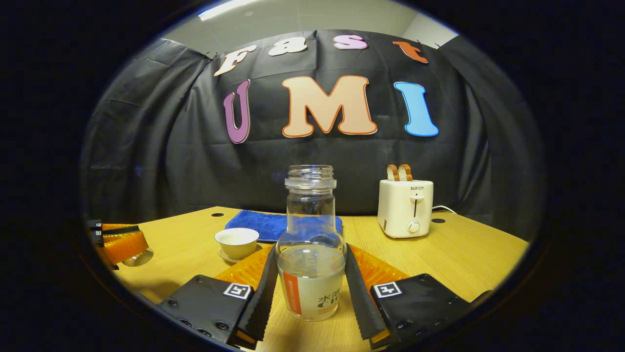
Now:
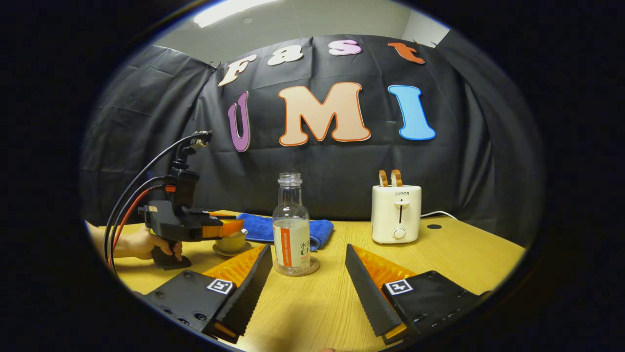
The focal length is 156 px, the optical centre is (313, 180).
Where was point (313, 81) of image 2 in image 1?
[318, 72]
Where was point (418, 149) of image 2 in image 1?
[422, 145]
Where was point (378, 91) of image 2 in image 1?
[384, 86]
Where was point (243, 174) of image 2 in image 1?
[240, 168]
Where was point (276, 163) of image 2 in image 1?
[277, 155]
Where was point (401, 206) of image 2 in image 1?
[416, 200]
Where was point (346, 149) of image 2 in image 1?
[352, 143]
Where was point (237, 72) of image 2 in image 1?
[235, 62]
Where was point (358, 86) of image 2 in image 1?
[365, 80]
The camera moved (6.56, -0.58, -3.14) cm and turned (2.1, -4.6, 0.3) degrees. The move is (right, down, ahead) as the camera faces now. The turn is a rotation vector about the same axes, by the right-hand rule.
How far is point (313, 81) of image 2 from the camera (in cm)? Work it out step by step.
Match in image 1: (318, 72)
Lens distortion: too large to triangulate
Estimated depth ≈ 60.2 cm
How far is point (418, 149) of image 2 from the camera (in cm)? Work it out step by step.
Match in image 1: (422, 145)
Lens distortion: too large to triangulate
Estimated depth ≈ 50.3 cm
